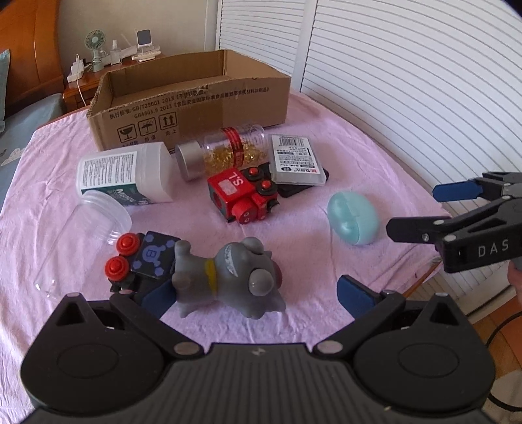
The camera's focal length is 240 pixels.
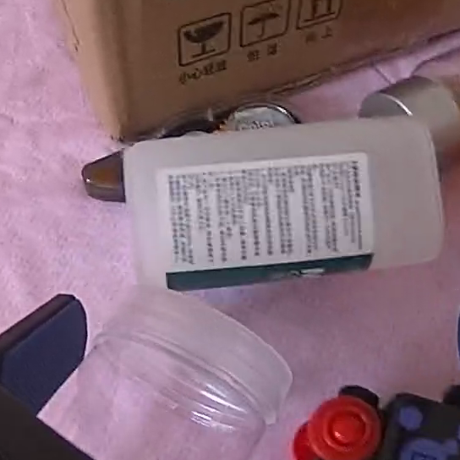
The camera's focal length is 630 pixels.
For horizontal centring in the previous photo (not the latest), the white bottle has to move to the right.
